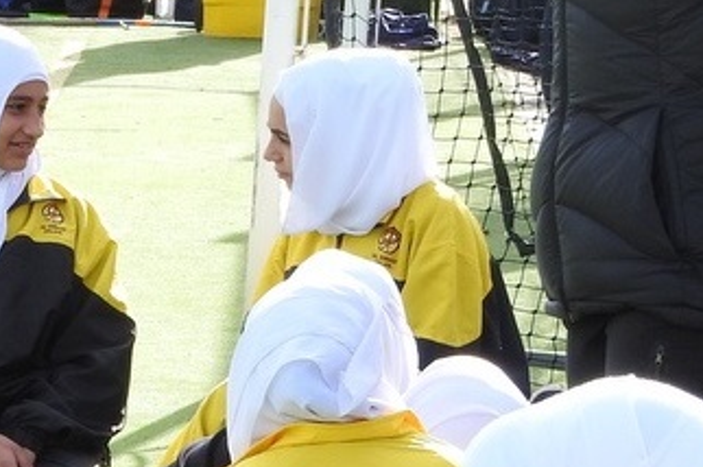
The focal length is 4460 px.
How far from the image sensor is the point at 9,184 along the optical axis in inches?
404

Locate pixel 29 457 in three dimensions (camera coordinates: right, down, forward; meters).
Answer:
(-0.72, 0.50, 9.99)

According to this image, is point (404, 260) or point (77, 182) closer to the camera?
point (404, 260)

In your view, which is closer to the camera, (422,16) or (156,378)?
(156,378)

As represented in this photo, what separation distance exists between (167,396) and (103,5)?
48.3 feet

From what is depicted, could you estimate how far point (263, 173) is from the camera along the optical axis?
12930 mm

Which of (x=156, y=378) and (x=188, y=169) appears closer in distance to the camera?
(x=156, y=378)

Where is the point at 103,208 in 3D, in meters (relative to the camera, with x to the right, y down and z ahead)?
(-0.95, -0.10, 17.07)

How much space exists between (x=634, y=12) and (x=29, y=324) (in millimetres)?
3503

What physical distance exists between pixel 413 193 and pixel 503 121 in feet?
33.8

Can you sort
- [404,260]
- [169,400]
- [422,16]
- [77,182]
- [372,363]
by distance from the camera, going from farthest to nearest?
[422,16], [77,182], [169,400], [404,260], [372,363]

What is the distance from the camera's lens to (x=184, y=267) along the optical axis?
1535 cm

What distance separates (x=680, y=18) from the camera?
6888 millimetres

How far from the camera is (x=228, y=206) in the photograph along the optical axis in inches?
677

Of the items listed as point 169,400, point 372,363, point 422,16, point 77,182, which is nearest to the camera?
point 372,363

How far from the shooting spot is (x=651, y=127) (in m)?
6.94

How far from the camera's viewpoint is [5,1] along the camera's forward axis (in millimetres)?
27628

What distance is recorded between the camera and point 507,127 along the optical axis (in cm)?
1894

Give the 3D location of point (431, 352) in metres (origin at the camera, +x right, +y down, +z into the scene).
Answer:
(0.17, 0.25, 9.41)

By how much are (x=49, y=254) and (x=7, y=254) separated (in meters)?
0.11

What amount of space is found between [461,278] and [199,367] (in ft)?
12.3

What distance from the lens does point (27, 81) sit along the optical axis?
10101 mm

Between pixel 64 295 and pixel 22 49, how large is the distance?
610 millimetres
